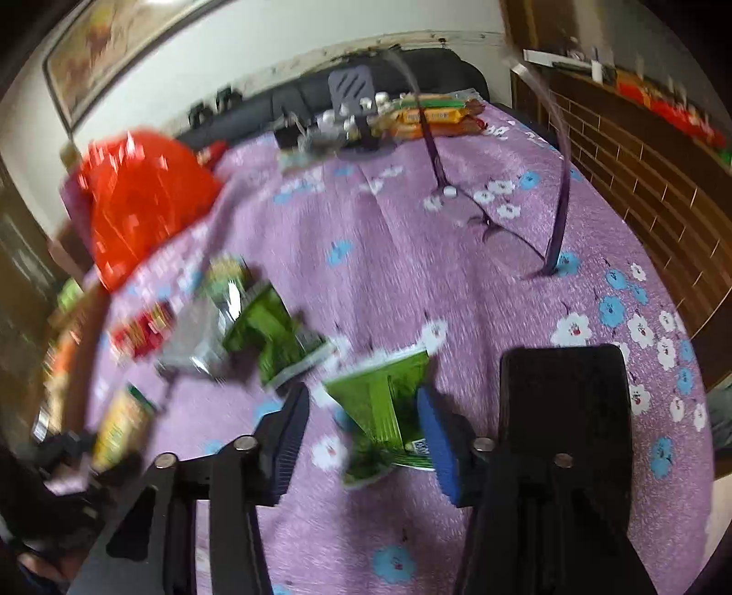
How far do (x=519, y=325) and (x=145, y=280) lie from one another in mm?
420

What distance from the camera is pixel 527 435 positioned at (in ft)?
0.341

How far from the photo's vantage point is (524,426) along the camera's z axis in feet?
0.351

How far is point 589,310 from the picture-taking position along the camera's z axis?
13.0 cm

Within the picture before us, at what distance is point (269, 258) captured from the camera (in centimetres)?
23.9

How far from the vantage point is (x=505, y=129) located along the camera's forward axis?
284mm

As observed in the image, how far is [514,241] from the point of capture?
181mm

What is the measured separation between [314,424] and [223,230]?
0.822 ft

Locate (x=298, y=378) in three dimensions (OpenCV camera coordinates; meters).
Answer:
(-0.038, 0.038, 0.164)

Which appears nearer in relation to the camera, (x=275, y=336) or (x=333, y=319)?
(x=275, y=336)

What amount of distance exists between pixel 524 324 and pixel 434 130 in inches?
11.81

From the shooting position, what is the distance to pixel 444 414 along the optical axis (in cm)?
9.6

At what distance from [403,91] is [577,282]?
1.352m

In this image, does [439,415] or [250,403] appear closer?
[439,415]

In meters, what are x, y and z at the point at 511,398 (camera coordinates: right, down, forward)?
(0.072, 0.040, 0.117)

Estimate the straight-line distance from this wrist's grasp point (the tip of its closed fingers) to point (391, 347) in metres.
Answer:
0.039

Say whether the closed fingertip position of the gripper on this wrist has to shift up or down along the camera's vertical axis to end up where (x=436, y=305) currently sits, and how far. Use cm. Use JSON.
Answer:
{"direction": "up", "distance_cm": 4.3}

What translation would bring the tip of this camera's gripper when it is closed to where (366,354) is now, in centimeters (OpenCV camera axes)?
(0.2, -1.4, 3.2)

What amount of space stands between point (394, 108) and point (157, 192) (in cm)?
34.6

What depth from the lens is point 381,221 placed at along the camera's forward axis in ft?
0.745

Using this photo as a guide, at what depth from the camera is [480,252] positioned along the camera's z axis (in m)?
0.184

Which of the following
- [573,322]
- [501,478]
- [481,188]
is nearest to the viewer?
[501,478]

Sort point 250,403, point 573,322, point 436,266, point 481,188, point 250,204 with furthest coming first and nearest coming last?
1. point 250,204
2. point 481,188
3. point 436,266
4. point 250,403
5. point 573,322

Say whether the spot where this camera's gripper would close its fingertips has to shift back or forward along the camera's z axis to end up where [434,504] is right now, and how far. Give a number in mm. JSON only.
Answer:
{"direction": "back", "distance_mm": 25}

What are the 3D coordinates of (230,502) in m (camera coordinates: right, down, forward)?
(-0.031, 0.044, 0.050)

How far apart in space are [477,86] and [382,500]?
5.119 ft

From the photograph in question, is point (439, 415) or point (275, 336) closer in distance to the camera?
point (439, 415)
